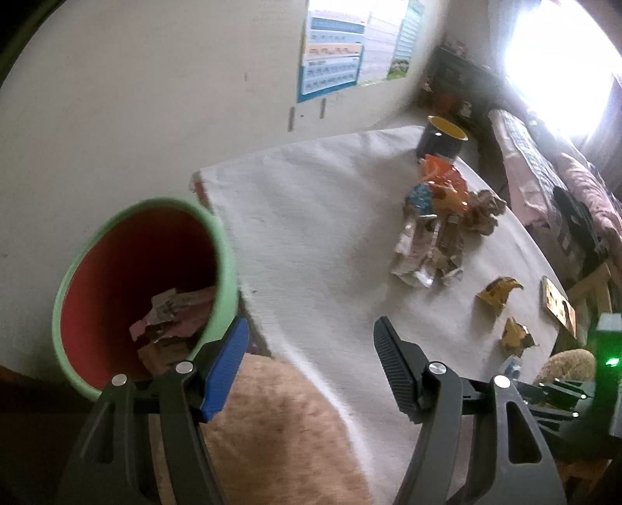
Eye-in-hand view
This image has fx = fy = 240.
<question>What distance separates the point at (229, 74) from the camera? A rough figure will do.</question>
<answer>360 mm</answer>
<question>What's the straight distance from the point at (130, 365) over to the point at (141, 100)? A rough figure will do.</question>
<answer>426 mm</answer>
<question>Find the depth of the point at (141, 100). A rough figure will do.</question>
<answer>249 mm</answer>
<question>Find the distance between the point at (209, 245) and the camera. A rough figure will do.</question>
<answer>239 mm</answer>
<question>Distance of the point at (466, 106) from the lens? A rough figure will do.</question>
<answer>1591 mm</answer>
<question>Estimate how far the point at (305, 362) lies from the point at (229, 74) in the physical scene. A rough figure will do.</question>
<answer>531 mm</answer>
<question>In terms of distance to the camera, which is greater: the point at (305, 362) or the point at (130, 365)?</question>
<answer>the point at (130, 365)</answer>
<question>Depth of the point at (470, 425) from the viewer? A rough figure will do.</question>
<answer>170 mm</answer>
